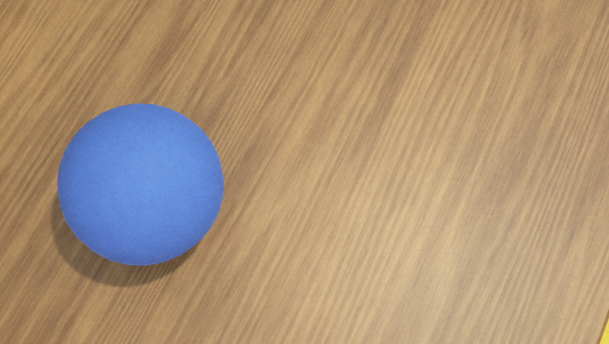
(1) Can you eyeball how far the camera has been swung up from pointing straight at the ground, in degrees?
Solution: 17 deg
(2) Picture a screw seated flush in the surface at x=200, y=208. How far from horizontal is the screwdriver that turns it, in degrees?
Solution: 27 deg
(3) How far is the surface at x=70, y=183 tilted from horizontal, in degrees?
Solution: 48 deg
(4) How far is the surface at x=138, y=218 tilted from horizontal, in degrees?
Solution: 37 deg
